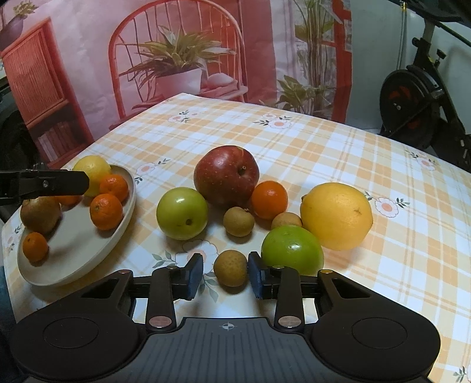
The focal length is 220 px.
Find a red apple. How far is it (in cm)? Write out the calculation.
Position in the image: (226, 176)
Opposite edges: (212, 204), (240, 147)
Size in the image = √((240 - 212)² + (204 - 147)²) = 64 px
Actual size ≈ 6.0 cm
Distance from the camera = focal length · actual size / size in the image = 220 · 6.0 / 64 = 20.6 cm
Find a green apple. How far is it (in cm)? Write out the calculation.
Position in the image: (182, 209)
Opposite edges: (182, 186), (182, 240)
Size in the image = 240 - 186 = 54 px
Actual size ≈ 4.7 cm
Distance from the camera = focal length · actual size / size in the image = 220 · 4.7 / 54 = 19.1 cm
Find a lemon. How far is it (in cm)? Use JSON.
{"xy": [336, 211], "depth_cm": 14.4}
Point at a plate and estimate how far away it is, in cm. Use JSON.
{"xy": [79, 246], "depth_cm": 21.1}
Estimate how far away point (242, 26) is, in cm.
50.3
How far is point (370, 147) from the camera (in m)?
0.279
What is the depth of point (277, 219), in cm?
18.2
